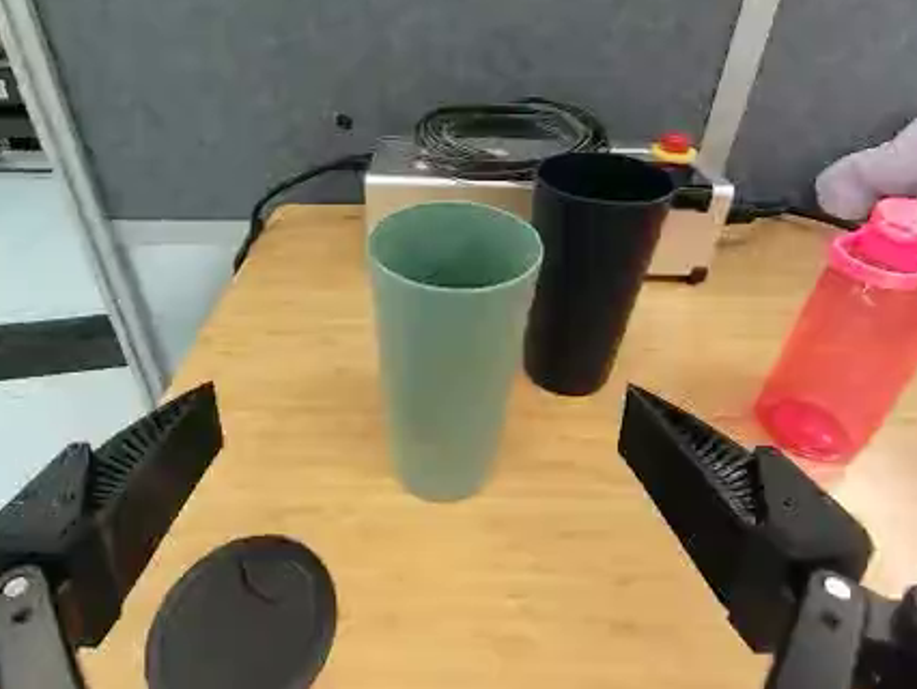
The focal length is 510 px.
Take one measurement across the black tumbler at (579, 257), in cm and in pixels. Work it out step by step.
Physical size ≈ 17.8 cm
Endpoints: (538, 382), (614, 153)
Apparent size = √((614 - 538)² + (382 - 153)²) = 241 px
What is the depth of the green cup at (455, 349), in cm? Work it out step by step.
Physical size ≈ 17.8 cm
Endpoints: (455, 203), (455, 498)
Apparent size = 498 - 203 = 295 px
Distance from the camera = focal length · physical size / apparent size = 510 · 17.8 / 295 = 30.8 cm
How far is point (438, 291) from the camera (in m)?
0.222
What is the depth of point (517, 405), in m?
0.390
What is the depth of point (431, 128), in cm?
57.6
